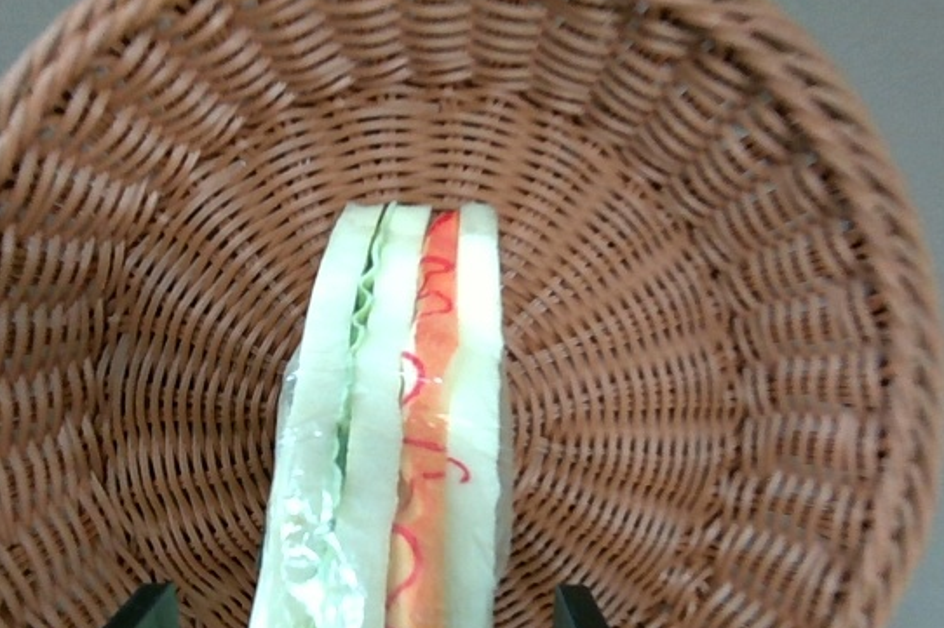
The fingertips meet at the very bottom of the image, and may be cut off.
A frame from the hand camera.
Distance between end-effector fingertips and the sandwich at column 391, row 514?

3.5 cm

